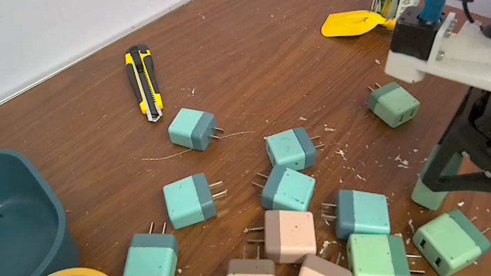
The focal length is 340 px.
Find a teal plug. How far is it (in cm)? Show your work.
Position in the image: (151, 256)
Endpoints: (127, 254), (176, 265)
Apparent size = sqrt((176 - 127)**2 + (265 - 254)**2) = 50 px
Actual size ~ 4.4 cm
Distance = focal length * actual size / apparent size = 340 * 4.4 / 50 = 29.9 cm
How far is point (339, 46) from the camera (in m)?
0.535
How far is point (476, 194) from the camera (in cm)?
35.6
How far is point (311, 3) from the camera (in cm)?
62.8
